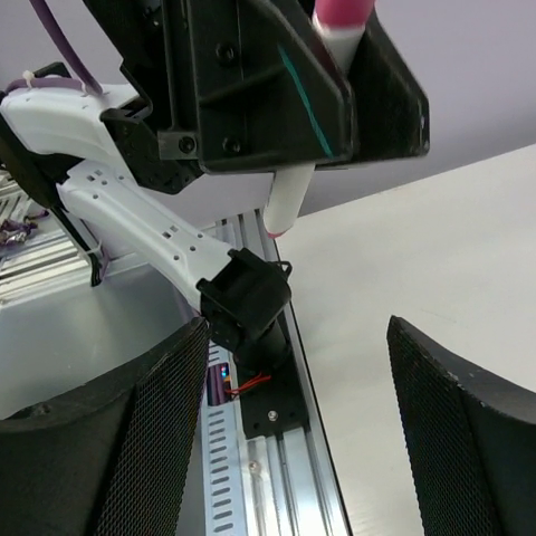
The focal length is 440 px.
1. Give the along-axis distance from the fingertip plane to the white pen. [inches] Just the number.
1.1
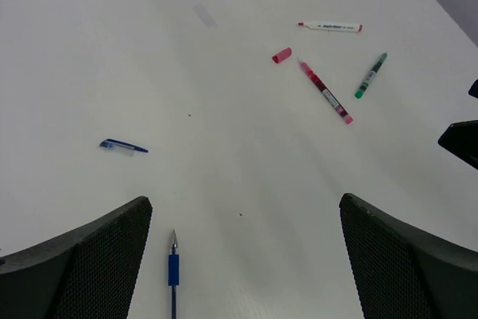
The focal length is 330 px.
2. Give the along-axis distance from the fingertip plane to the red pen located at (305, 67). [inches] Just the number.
12.9
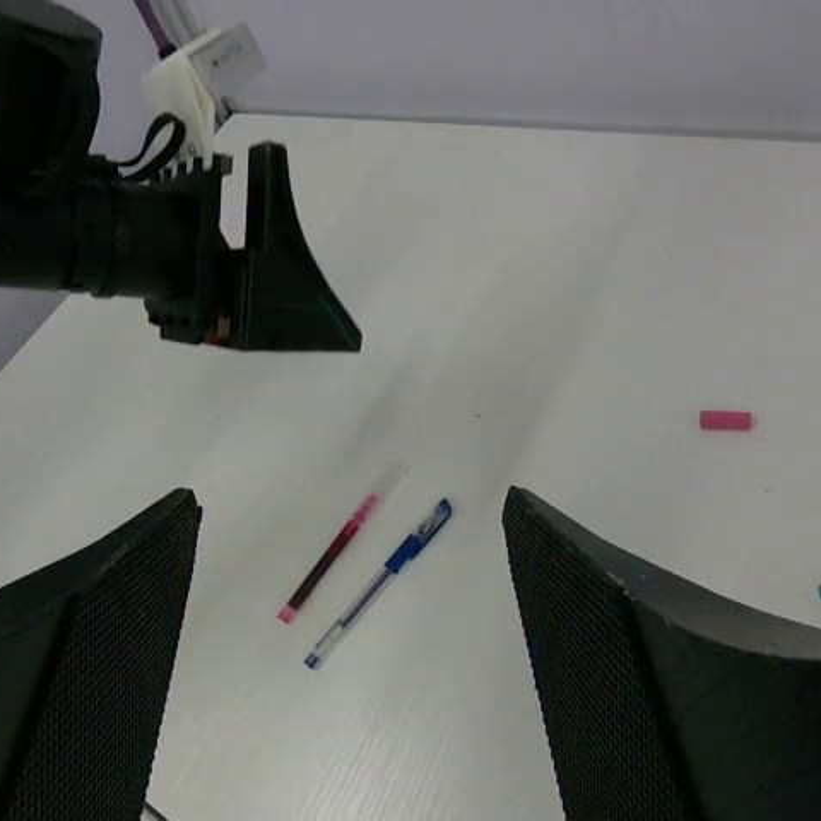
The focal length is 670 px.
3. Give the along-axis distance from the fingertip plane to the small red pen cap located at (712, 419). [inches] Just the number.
8.2
